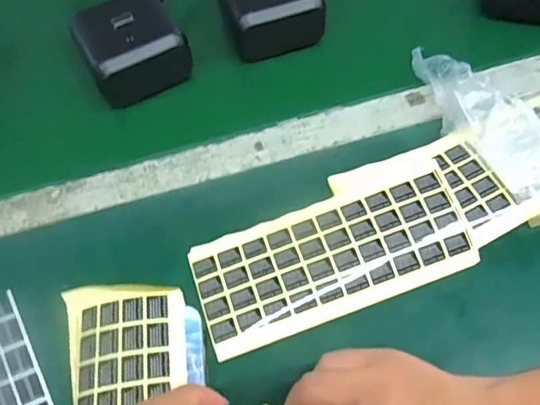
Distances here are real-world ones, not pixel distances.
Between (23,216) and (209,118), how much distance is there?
1.088 ft

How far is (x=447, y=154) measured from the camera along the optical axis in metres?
0.405

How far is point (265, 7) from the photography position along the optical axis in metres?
0.467

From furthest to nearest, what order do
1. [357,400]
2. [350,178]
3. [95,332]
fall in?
[350,178]
[95,332]
[357,400]

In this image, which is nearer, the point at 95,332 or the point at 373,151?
the point at 95,332

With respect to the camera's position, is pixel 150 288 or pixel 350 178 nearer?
pixel 150 288

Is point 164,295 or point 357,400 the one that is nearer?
point 357,400

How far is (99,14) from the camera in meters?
0.459

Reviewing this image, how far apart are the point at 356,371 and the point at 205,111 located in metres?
0.479

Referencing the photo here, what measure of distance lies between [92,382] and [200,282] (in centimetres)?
9.9

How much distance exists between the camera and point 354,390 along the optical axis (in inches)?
11.13

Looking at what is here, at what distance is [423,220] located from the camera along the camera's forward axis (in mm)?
382

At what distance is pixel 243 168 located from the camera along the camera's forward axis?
1.436 ft

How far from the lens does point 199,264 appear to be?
389 mm

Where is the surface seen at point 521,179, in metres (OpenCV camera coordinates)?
(0.190, -0.017, 0.387)

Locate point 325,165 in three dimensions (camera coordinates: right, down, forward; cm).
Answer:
(4.6, -3.1, 42.5)

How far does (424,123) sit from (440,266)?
118 mm

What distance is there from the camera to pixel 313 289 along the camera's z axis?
369 millimetres

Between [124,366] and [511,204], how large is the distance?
0.301 m

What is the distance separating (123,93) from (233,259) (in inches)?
7.74

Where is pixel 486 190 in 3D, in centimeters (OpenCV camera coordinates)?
(16.5, -0.9, 39.2)

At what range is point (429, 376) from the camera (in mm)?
295

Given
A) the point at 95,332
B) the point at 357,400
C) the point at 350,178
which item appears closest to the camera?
the point at 357,400
